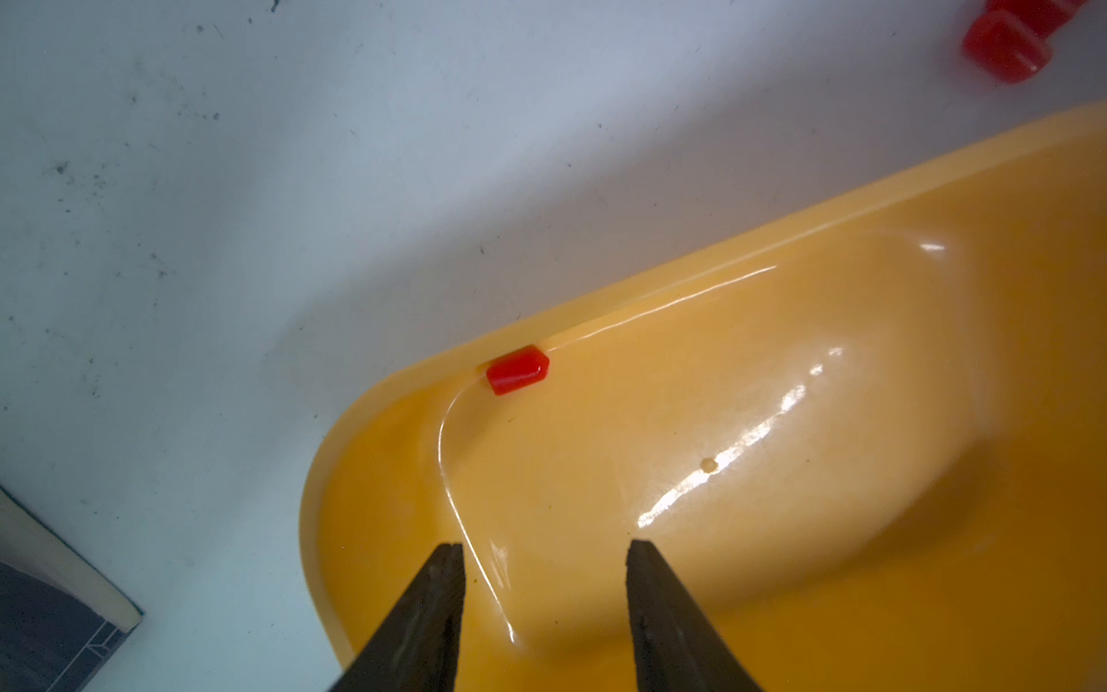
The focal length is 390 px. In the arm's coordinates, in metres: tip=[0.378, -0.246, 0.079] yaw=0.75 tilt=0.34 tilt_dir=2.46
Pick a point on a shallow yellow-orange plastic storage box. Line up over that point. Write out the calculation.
Shallow yellow-orange plastic storage box: pixel (820, 407)
Going straight down, the gripper lands at: (556, 451)
Gap right in the picture: about 0.100 m
Gap up in the picture: about 0.019 m
Picture right, in the arm's axes = (cos(yaw), sin(yaw)) = (cos(0.75), sin(0.75)) = (0.732, 0.682)
Picture up, in the arm's axes = (-sin(yaw), cos(yaw)) = (-0.682, 0.732)
Move = gap right * picture right + gap up * picture up = 0.100 * (0.732, 0.682) + 0.019 * (-0.682, 0.732) = (0.060, 0.082) m
New position = tip + move = (0.378, -0.246) + (0.060, 0.082) = (0.438, -0.164) m
Distance to move = sqrt(0.060^2 + 0.082^2) = 0.102 m
Lined up to begin with (within 0.02 m)? 0.102 >= 0.02, so no
